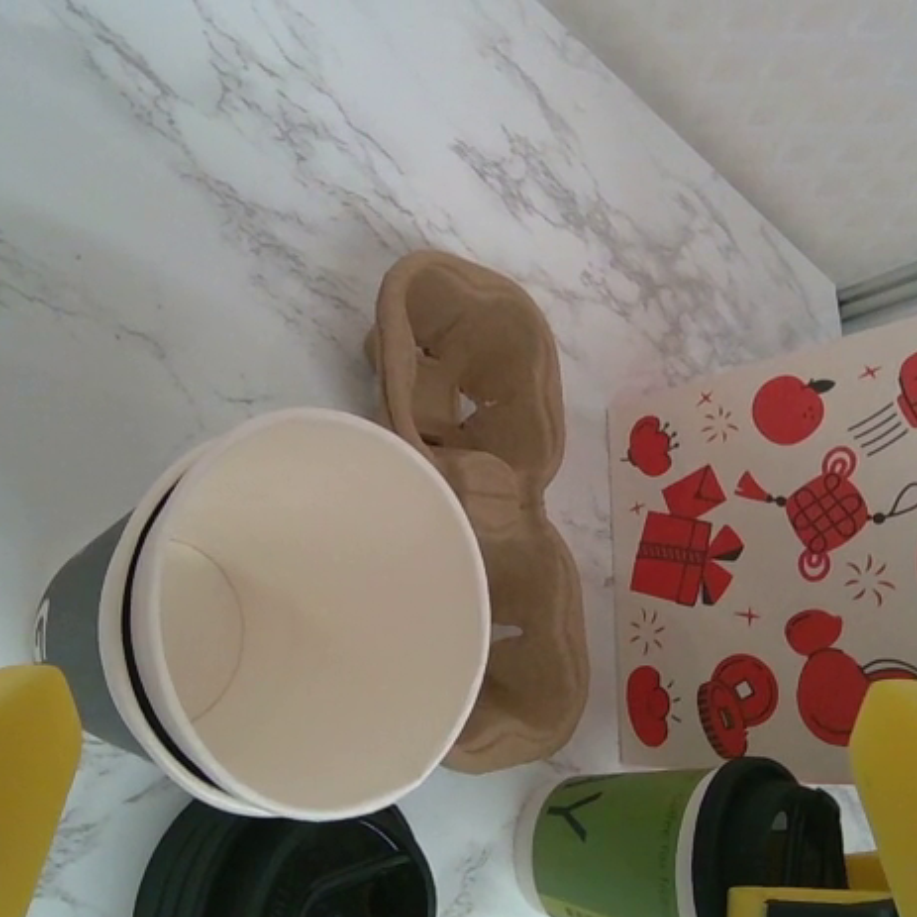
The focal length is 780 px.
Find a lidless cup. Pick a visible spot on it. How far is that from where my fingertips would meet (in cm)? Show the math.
Where the fingertips would meet: pixel (466, 713), depth ≈ 9.5 cm
Lidless cup: pixel (313, 607), depth ≈ 23.8 cm
Ahead = object depth − fingertip depth = 23.8 − 9.5 = 14.3 cm
Right of the fingertips ≈ -4.5 cm
Down from the fingertips ≈ 1.2 cm
Distance = √(ahead² + right² + down²) = √(14.3² + (-4.5)² + 1.2²) = 15.0 cm
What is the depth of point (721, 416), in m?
0.424
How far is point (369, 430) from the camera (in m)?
0.183
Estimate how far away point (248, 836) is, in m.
0.230
